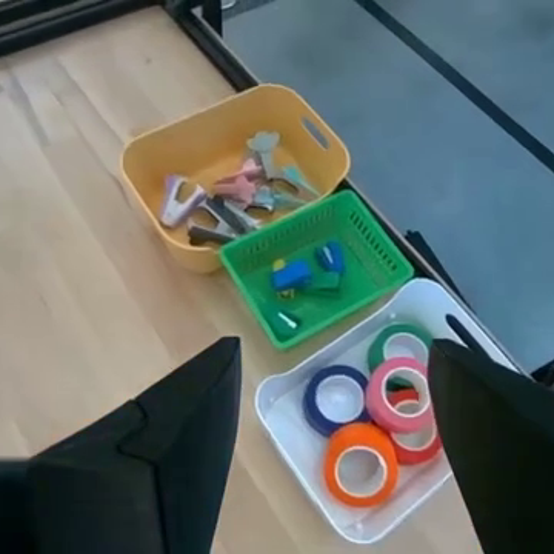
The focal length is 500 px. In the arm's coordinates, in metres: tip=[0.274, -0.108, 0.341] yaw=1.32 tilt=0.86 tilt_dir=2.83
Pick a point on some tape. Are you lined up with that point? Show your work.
Tape: pixel (373, 408)
Where the gripper would land if it went straight down: (272, 496)
Error right in the picture ≈ 0.082 m
Error up in the picture ≈ 0.066 m
Picture right, in the arm's axes = (cos(yaw), sin(yaw)) = (cos(1.32), sin(1.32)) = (0.248, 0.969)
Picture up, in the arm's axes = (-sin(yaw), cos(yaw)) = (-0.969, 0.248)
Move = error right · picture right + error up · picture up = 0.082 · (0.248, 0.969) + 0.066 · (-0.969, 0.248) = (-0.044, 0.096) m
Goal = tip + move = (0.274, -0.108) + (-0.044, 0.096) = (0.230, -0.012) m
Distance to move = √((-0.044)² + 0.096²) = 0.106 m
Lined up (within 0.02 m)? 0.106 ≥ 0.02, so no
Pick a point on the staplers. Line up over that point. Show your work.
Staplers: pixel (303, 276)
Where the gripper would land if it went straight down: (272, 496)
Error right in the picture ≈ 0.023 m
Error up in the picture ≈ 0.191 m
Picture right, in the arm's axes = (cos(yaw), sin(yaw)) = (cos(1.32), sin(1.32)) = (0.248, 0.969)
Picture up, in the arm's axes = (-sin(yaw), cos(yaw)) = (-0.969, 0.248)
Move = error right · picture right + error up · picture up = 0.023 · (0.248, 0.969) + 0.191 · (-0.969, 0.248) = (-0.179, 0.070) m
Goal = tip + move = (0.274, -0.108) + (-0.179, 0.070) = (0.095, -0.038) m
Distance to move = √((-0.179)² + 0.070²) = 0.192 m
Already lined up (within 0.02 m)? 0.192 ≥ 0.02, so no
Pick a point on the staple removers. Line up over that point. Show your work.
Staple removers: pixel (226, 194)
Where the gripper would land if it went straight down: (272, 496)
Error right in the picture ≈ -0.057 m
Error up in the picture ≈ 0.290 m
Picture right, in the arm's axes = (cos(yaw), sin(yaw)) = (cos(1.32), sin(1.32)) = (0.248, 0.969)
Picture up, in the arm's axes = (-sin(yaw), cos(yaw)) = (-0.969, 0.248)
Move = error right · picture right + error up · picture up = -0.057 · (0.248, 0.969) + 0.290 · (-0.969, 0.248) = (-0.295, 0.017) m
Goal = tip + move = (0.274, -0.108) + (-0.295, 0.017) = (-0.021, -0.091) m
Distance to move = √((-0.295)² + 0.017²) = 0.295 m
Already lined up (within 0.02 m)? 0.295 ≥ 0.02, so no
